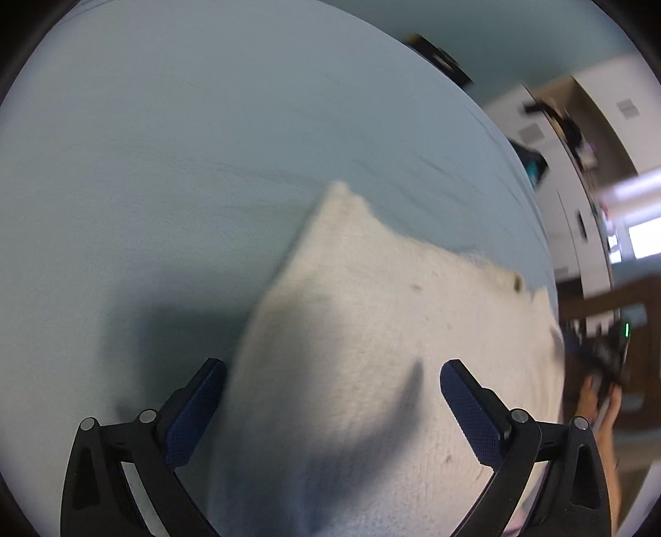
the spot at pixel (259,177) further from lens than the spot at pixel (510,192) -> no
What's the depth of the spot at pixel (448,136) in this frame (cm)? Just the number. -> 23
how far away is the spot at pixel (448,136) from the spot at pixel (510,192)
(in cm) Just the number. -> 18
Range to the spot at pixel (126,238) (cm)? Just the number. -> 7
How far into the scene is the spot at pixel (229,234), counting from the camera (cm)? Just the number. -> 9
